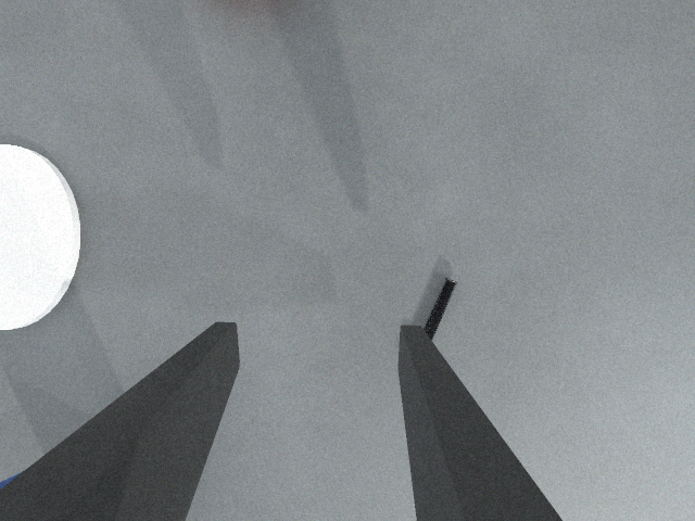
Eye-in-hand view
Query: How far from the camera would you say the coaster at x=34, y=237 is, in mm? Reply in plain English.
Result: The z-distance from the camera to the coaster at x=34, y=237 is 205 mm.
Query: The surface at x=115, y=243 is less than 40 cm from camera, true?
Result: Yep.
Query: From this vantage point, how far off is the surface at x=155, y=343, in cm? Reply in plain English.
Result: The estimated depth of the surface at x=155, y=343 from the camera is 19.2 cm.
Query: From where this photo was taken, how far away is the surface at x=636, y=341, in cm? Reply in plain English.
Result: The estimated depth of the surface at x=636, y=341 from the camera is 14.6 cm.
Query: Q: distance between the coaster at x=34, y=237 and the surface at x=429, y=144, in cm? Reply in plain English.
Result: Measured in 3D, the distance from the coaster at x=34, y=237 to the surface at x=429, y=144 is 18.9 cm.
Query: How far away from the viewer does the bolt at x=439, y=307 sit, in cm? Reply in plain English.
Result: The bolt at x=439, y=307 appears at a camera distance of 15.7 cm.
